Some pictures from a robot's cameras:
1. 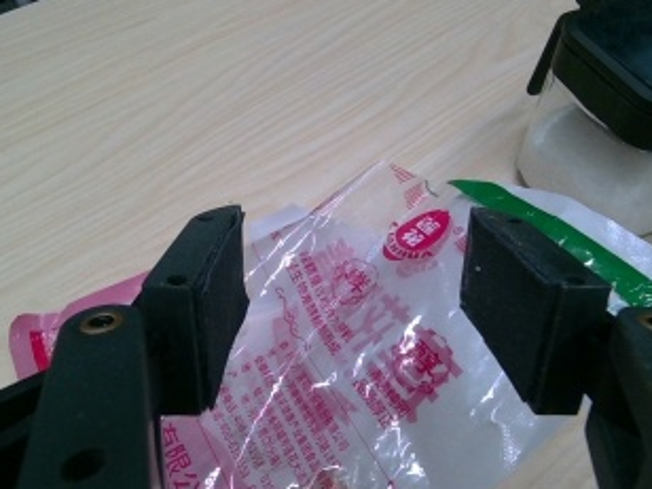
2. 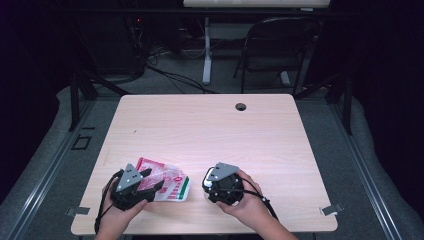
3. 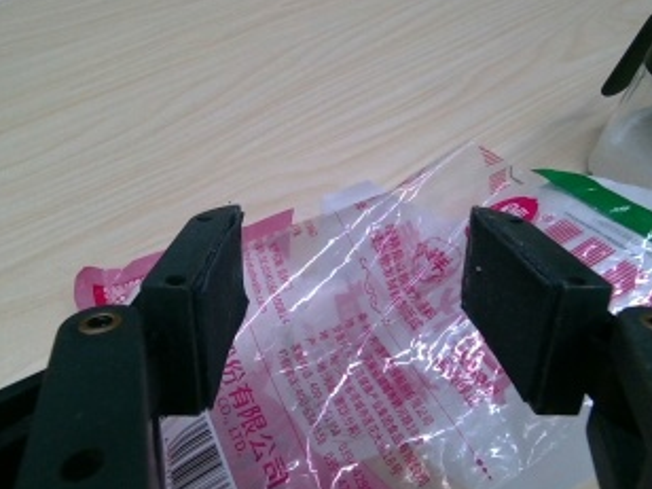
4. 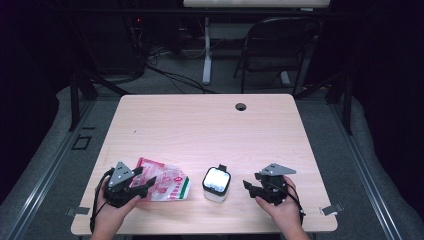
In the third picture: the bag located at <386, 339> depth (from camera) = 15.9 centimetres
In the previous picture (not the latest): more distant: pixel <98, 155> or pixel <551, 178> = Pixel <98, 155>
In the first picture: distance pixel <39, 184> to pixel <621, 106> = 30.6 centimetres
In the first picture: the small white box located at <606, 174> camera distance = 19.8 centimetres
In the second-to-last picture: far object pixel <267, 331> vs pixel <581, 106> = Pixel <581, 106>
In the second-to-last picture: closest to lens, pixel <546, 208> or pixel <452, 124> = Pixel <546, 208>
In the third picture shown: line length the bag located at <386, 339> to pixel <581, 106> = 22.8 centimetres
